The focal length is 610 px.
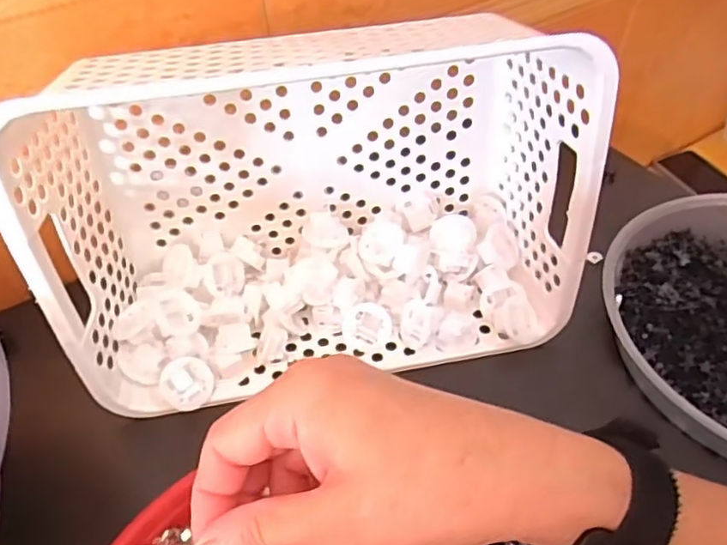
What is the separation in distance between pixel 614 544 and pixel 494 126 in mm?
304

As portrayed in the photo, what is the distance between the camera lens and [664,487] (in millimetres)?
202

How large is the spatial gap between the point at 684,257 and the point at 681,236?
25 millimetres

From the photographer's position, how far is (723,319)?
0.395 m

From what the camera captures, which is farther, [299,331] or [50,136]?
[299,331]

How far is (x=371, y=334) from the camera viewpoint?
416 mm

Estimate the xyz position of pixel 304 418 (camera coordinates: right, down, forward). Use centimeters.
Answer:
(-2.0, 4.9, 20.0)

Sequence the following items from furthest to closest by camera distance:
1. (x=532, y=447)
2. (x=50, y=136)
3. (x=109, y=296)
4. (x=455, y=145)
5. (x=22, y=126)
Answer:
(x=455, y=145), (x=109, y=296), (x=50, y=136), (x=22, y=126), (x=532, y=447)

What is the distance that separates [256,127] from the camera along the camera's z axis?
1.339 feet

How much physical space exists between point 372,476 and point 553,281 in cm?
25.8

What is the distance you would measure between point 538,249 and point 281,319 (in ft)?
0.600

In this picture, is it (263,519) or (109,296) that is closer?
(263,519)

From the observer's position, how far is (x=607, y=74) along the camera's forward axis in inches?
11.99

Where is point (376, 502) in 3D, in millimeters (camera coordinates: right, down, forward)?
(4, 72, 186)

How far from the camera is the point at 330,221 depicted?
1.423 feet

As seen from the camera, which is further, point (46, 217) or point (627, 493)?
point (46, 217)

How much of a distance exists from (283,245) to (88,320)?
0.499 feet

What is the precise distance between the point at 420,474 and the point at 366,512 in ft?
0.070

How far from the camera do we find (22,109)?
0.277 meters

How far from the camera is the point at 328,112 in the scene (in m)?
0.410

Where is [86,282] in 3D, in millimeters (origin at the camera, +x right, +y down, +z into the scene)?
(-167, 7, 370)

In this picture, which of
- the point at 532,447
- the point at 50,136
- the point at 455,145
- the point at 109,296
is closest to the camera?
the point at 532,447

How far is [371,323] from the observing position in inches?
16.40
